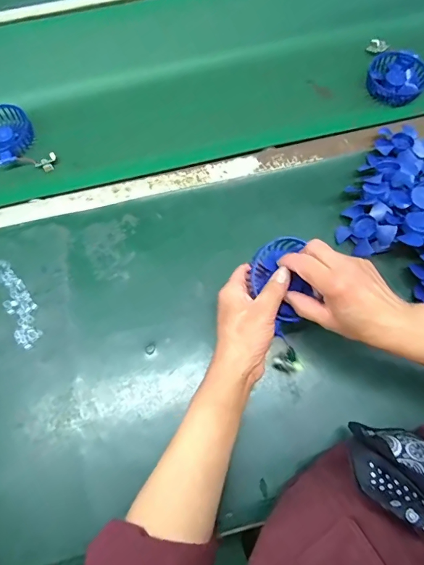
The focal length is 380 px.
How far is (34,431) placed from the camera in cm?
44.1

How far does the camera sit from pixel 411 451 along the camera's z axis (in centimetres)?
32.1

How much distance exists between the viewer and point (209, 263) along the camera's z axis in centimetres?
50.0

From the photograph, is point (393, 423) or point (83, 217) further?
point (83, 217)

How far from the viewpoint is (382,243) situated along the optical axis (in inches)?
19.03

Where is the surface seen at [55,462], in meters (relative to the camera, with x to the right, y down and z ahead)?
(-0.168, 0.191, 0.433)

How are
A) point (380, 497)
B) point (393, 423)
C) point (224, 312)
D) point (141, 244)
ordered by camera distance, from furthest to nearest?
point (141, 244) → point (393, 423) → point (224, 312) → point (380, 497)

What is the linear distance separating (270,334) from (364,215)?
0.732 feet

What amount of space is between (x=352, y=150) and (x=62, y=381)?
1.646ft

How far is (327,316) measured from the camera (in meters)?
0.387

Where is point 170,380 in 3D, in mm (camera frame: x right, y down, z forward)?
(-49, 110, 455)

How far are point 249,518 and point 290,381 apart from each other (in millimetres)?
140

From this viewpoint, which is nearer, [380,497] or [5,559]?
[380,497]

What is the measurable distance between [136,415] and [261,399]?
14.2 centimetres

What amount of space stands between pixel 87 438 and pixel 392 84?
0.651 meters

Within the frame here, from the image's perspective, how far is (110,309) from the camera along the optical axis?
48.2 cm

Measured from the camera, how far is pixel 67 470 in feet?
1.414

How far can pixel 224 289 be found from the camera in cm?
41.4

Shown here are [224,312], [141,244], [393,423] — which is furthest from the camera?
[141,244]

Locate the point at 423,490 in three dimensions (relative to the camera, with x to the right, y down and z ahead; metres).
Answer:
(0.144, 0.139, 0.279)

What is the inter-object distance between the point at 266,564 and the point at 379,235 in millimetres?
360

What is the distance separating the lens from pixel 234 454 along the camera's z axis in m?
0.434
